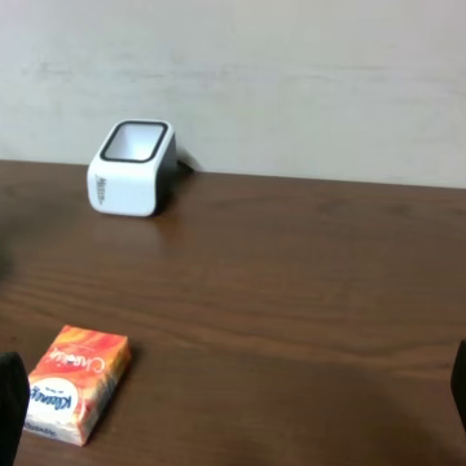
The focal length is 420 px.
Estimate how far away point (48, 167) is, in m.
0.666
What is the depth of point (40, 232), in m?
0.492
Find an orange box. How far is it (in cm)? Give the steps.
Position in the image: (77, 373)
Edge pixels: (37, 364), (108, 399)
Size in the image = √((108 − 37)² + (399 − 364)²) = 79 px
Physical size ≈ 5.3 cm
Distance = focal length × physical size / size in the image = 420 × 5.3 / 79 = 28.2 cm
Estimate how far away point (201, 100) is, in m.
0.587
